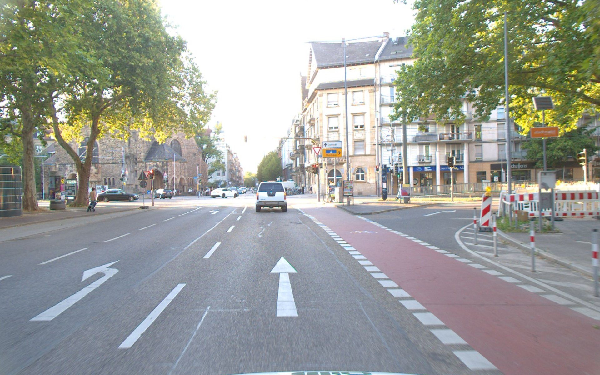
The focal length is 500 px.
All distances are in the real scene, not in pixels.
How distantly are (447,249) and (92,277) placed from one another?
7579 mm

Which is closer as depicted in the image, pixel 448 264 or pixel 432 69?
pixel 448 264

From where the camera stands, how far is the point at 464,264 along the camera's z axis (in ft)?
31.1

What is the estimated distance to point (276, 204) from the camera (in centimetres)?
3096

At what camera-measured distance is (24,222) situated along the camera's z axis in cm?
2556

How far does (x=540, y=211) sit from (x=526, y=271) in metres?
12.3

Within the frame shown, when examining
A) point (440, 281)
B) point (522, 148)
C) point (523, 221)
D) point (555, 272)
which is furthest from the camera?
point (522, 148)

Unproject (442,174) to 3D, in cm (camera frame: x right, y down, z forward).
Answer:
(2037, -143, 7472)

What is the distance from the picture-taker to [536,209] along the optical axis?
2008 centimetres

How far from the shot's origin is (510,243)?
1282 centimetres

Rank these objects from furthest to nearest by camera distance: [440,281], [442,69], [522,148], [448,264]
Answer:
[522,148] > [442,69] > [448,264] > [440,281]

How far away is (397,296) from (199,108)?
1520 inches

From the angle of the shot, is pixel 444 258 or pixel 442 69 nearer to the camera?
pixel 444 258

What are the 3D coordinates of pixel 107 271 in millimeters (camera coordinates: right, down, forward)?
(-3465, 1453, 8884)

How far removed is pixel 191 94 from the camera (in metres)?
42.4

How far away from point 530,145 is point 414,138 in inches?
599

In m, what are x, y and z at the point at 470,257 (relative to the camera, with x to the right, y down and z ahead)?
(3.44, 1.45, 10.45)

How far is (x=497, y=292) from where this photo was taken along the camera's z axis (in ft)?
23.4

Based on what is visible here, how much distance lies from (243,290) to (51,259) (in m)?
5.21

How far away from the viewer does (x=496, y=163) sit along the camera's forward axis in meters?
72.1

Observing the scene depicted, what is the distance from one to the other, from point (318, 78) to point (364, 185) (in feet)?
58.7

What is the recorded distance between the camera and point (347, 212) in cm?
2543

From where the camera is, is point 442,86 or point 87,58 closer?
point 87,58
